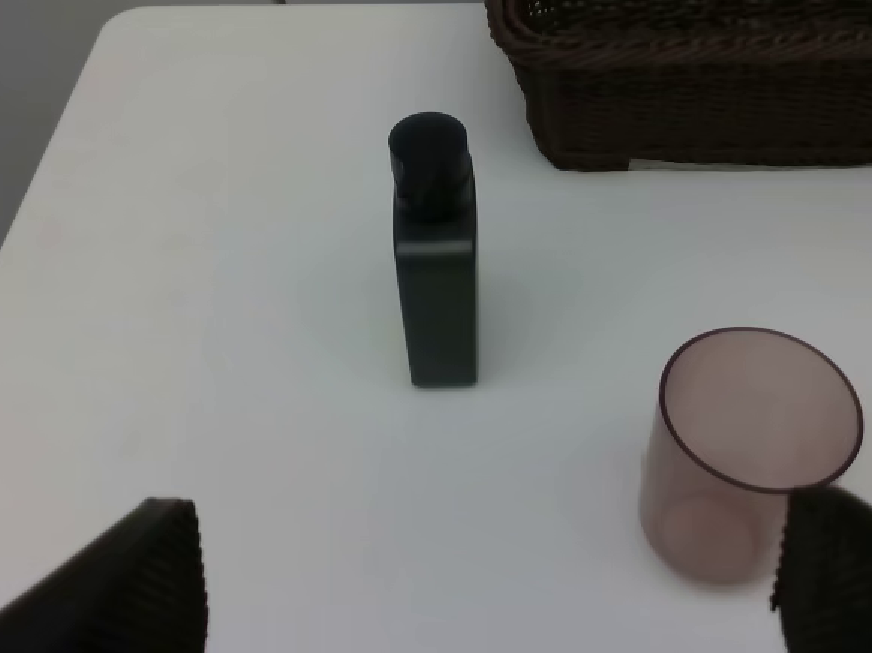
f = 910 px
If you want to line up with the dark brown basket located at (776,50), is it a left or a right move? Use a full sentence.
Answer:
The side of the gripper that the dark brown basket located at (776,50) is on is the right.
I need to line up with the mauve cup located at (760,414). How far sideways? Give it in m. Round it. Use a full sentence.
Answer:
Taken left-right from the claw, the mauve cup located at (760,414) is located 0.11 metres to the right.
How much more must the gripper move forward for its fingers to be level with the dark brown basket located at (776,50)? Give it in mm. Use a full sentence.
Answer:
Measured along the approach axis, the fingertips are short of the dark brown basket located at (776,50) by 351 millimetres.
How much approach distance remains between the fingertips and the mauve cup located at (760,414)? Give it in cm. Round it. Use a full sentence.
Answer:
The remaining forward travel before the fingers are even with the mauve cup located at (760,414) is 20 centimetres.
